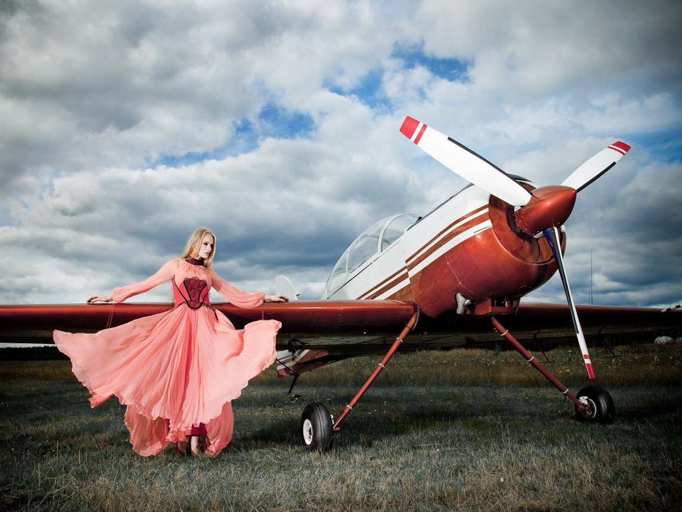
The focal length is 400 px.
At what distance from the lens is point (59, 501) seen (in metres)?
2.98

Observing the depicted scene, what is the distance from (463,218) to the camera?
15.8 ft

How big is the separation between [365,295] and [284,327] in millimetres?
1560

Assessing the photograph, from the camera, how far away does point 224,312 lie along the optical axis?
5.04m

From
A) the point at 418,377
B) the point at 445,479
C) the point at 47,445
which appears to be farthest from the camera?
the point at 418,377

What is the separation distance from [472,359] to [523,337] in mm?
9869

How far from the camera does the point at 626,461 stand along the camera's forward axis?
12.1 feet

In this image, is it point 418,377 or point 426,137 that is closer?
point 426,137

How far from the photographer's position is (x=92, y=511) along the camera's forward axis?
2788 millimetres

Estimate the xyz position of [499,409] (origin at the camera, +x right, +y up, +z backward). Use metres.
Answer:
(3.07, -2.97, -7.79)

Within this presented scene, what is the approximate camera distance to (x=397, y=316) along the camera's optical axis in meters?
5.36

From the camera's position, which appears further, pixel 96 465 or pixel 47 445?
pixel 47 445

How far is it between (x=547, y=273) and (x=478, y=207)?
116 cm

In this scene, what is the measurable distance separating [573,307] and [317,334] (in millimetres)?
3348

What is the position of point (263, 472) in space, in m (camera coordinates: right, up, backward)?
(-0.75, -2.07, -3.81)

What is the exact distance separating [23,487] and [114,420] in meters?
4.29

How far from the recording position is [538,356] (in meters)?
18.2

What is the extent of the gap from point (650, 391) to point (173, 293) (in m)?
10.5

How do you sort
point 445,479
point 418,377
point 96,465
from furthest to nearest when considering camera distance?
point 418,377 > point 96,465 > point 445,479

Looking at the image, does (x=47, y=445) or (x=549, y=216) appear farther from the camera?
(x=47, y=445)

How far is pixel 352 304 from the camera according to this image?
5.23m

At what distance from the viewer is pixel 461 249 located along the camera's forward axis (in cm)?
483

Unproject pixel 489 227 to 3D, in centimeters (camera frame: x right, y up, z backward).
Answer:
(172, 33, -466)
